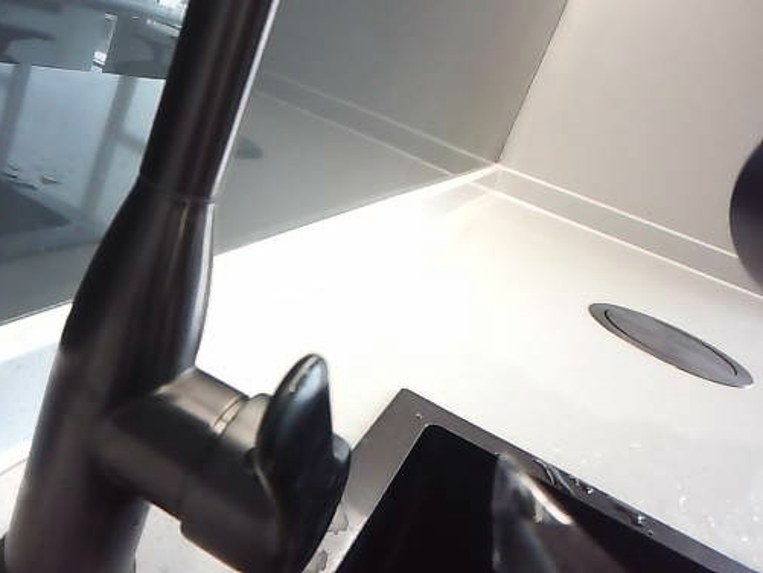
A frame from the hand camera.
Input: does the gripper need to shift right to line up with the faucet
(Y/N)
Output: N.
